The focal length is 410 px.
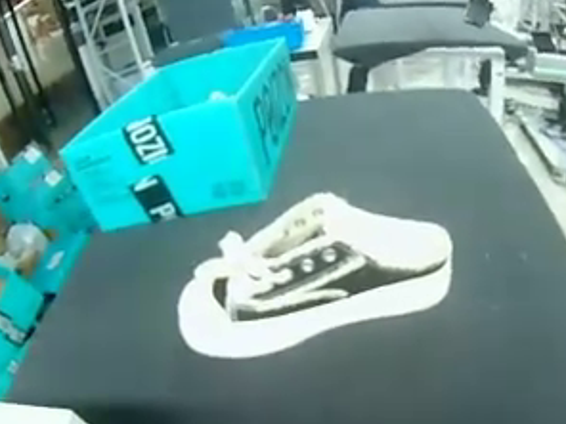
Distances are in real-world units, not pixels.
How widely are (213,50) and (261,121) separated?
1206 millimetres

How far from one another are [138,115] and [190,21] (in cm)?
119.0

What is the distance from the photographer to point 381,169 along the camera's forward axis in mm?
571

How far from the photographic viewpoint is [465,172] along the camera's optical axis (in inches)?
20.59

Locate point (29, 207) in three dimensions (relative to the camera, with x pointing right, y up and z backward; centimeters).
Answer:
(-136.6, 11.3, -188.7)

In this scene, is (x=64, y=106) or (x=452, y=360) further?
(x=64, y=106)

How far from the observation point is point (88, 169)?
55.1cm

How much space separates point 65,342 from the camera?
1.436 feet

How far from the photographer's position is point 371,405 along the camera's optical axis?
0.930 feet

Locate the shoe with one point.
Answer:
(362,287)

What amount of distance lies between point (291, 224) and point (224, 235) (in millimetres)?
185

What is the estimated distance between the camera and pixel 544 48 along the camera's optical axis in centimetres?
258.1

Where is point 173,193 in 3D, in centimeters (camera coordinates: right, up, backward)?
(-15.6, 3.1, -56.4)

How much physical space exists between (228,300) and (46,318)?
1.097 ft

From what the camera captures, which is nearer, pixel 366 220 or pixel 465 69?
pixel 366 220

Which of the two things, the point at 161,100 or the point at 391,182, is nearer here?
the point at 391,182

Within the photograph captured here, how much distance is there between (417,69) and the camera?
2.998m

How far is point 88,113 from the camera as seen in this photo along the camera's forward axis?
3745 millimetres
